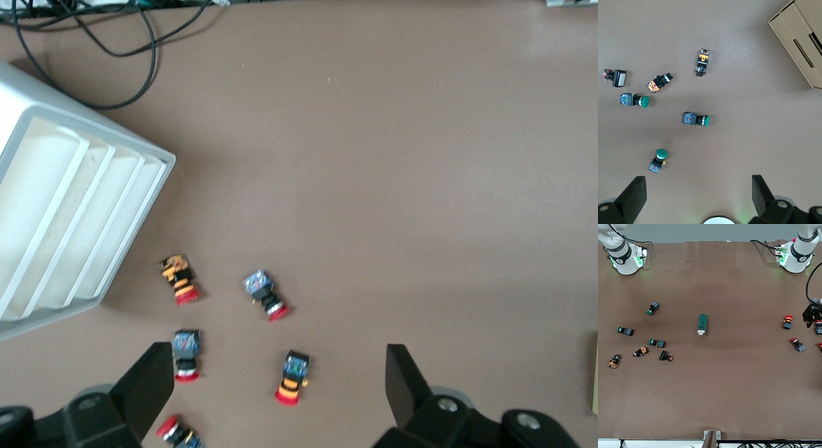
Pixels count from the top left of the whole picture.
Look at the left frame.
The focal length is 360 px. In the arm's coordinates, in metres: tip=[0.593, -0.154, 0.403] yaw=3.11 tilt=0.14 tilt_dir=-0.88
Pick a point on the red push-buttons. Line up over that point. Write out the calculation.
Red push-buttons: at (294, 376)
Where the gripper would land: (320, 270)
Gap right in the image: about -0.041 m
Gap up in the image: about -0.160 m
Image right, in the arm's axes = (cos(yaw), sin(yaw)) = (cos(3.11), sin(3.11)) = (-1.000, 0.032)
Image up, in the arm's axes = (-sin(yaw), cos(yaw)) = (-0.032, -1.000)
Move = gap right * image right + gap up * image up = -0.041 * (-1.000, 0.032) + (-0.160) * (-0.032, -1.000) = (0.046, 0.159) m
Target = tip + move = (0.593, -0.154) + (0.046, 0.159) = (0.639, 0.005) m
Distance to move = sqrt(0.046^2 + 0.159^2) = 0.166 m
Lined up already (within 0.02 m)? 0.166 >= 0.02, so no
